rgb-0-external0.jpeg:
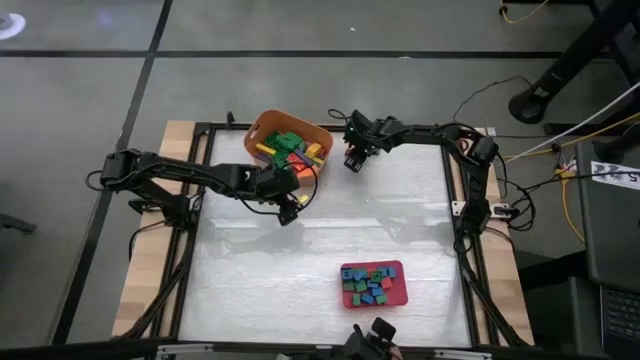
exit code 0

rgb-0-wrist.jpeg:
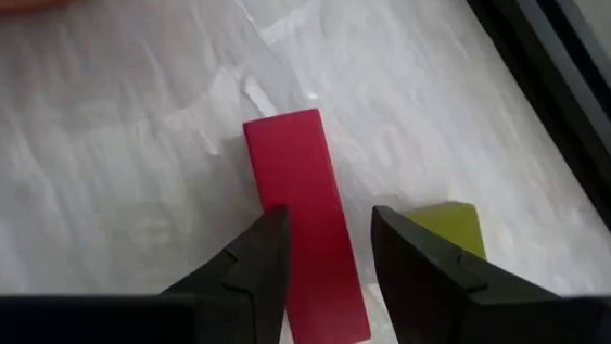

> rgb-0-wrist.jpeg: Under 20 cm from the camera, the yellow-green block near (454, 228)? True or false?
true
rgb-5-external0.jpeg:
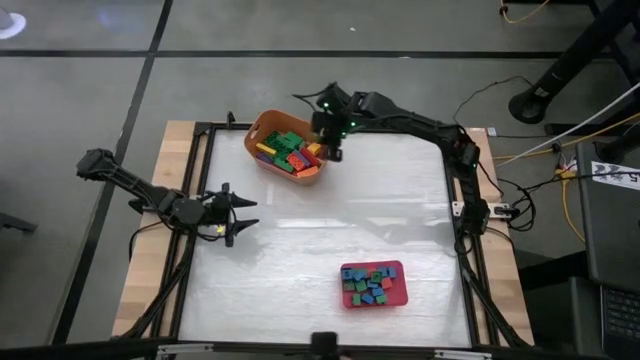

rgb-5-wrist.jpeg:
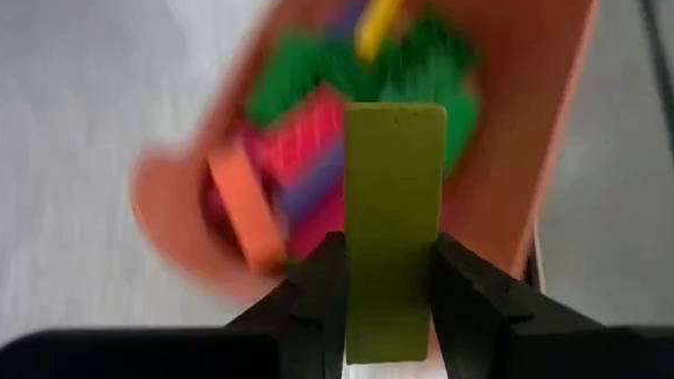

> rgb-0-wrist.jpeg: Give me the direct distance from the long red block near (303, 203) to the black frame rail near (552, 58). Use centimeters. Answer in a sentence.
Measured point to point, the long red block near (303, 203) and the black frame rail near (552, 58) are 10.2 cm apart.
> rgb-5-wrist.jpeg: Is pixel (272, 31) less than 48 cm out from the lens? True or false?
true
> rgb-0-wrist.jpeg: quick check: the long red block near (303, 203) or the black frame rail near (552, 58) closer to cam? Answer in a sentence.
Between the long red block near (303, 203) and the black frame rail near (552, 58), the one closer to the camera is the long red block.
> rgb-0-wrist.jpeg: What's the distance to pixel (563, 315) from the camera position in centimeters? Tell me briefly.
The picture puts pixel (563, 315) at a depth of 4.1 cm.
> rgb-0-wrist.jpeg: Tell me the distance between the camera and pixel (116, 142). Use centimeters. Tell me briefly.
The distance from the camera to pixel (116, 142) is 11.1 cm.
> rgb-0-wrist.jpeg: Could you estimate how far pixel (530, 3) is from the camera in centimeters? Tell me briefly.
The distance from the camera to pixel (530, 3) is 12.3 cm.
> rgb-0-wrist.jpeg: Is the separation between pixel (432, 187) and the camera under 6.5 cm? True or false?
false
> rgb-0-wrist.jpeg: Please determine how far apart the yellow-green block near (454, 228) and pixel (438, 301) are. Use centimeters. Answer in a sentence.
The estimated distance from pixel (438, 301) to the yellow-green block near (454, 228) is 5.0 cm.
